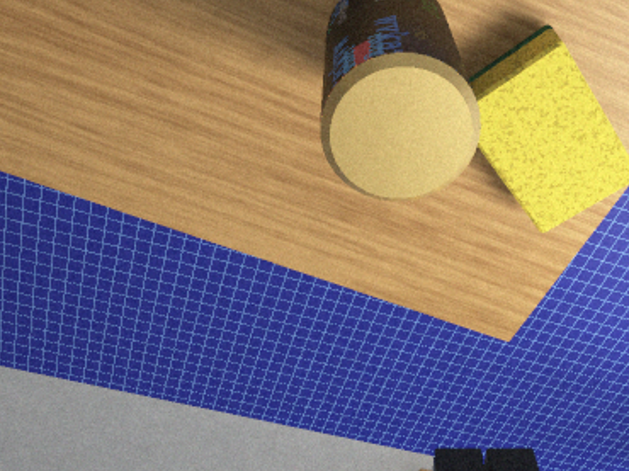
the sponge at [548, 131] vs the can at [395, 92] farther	sponge
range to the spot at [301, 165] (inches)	16.9
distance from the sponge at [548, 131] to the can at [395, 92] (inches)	5.7
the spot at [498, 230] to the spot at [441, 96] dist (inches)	7.8
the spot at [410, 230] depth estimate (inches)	17.8
